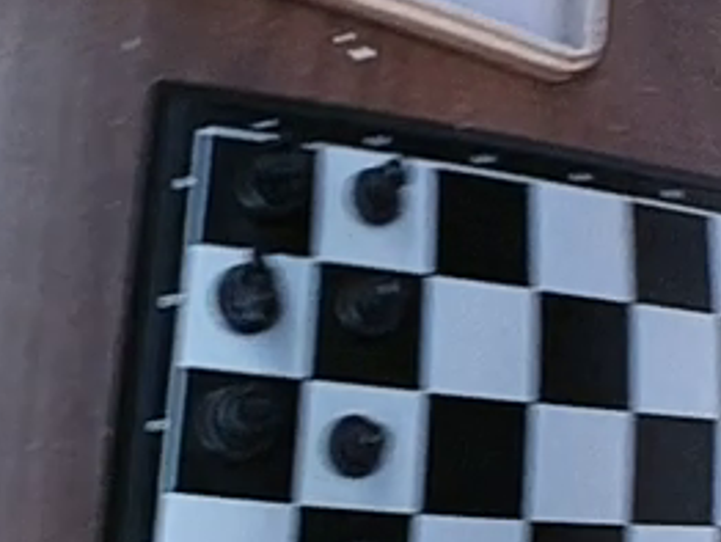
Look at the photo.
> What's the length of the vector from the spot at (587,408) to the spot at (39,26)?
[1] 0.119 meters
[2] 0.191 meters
[2]
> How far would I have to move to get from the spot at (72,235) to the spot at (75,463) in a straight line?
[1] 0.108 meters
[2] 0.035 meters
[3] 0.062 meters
[3]
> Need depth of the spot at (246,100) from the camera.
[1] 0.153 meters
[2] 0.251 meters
[2]
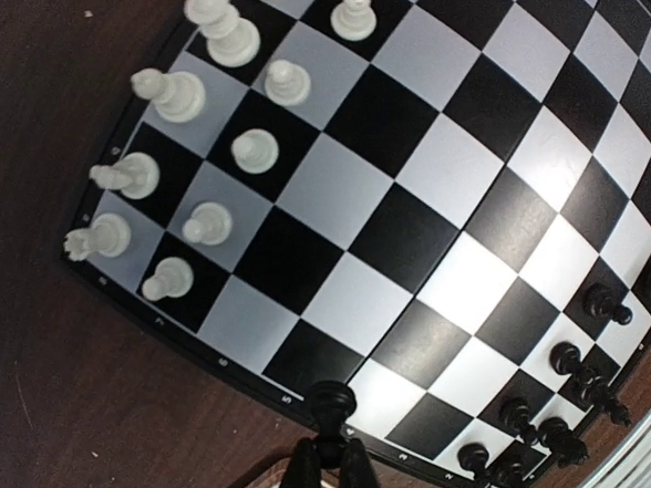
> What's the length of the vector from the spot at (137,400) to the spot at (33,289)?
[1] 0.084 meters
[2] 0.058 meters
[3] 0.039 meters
[1]
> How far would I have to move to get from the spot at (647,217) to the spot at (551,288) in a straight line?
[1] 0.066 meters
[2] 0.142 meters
[1]
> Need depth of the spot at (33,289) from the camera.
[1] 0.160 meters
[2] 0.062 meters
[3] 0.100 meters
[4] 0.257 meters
[1]
